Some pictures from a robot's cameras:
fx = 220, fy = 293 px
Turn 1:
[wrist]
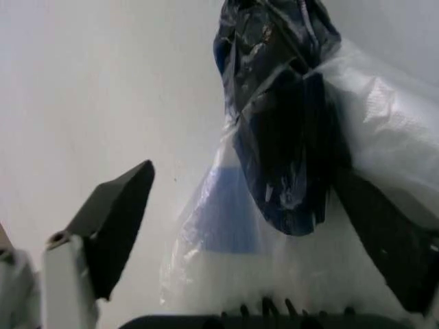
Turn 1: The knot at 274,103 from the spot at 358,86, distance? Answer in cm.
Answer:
Approx. 3.8 cm.
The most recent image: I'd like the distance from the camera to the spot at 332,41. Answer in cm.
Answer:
Approx. 10.3 cm.
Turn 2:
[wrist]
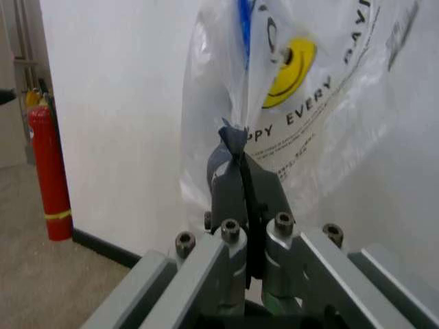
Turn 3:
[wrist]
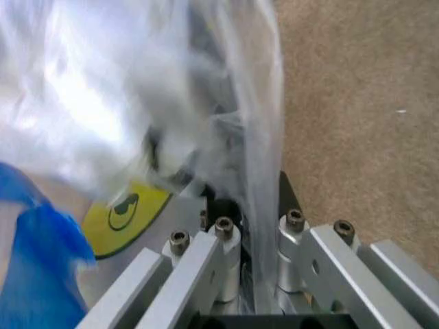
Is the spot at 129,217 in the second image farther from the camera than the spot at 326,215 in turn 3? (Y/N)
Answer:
Y.
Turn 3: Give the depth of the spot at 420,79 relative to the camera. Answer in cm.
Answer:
Approx. 29.7 cm.
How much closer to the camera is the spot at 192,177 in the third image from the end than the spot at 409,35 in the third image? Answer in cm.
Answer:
9.5 cm.
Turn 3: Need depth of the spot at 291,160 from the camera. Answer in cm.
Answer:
Approx. 35.2 cm.
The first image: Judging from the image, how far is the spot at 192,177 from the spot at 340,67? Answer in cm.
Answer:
Approx. 14.6 cm.
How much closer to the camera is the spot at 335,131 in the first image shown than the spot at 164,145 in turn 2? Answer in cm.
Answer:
53.6 cm.
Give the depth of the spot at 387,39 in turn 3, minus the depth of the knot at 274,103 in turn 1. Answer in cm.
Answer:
21.8 cm.
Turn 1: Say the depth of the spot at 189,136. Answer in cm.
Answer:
Approx. 20.4 cm.
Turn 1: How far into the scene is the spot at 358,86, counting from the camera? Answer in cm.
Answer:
Approx. 10.0 cm.
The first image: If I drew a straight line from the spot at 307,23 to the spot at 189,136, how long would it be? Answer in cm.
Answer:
Approx. 12.5 cm.
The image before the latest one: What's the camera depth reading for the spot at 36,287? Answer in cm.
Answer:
Approx. 73.0 cm.
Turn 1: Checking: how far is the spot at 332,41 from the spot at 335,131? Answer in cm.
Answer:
Approx. 3.1 cm.
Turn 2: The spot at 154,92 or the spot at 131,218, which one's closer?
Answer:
The spot at 154,92.
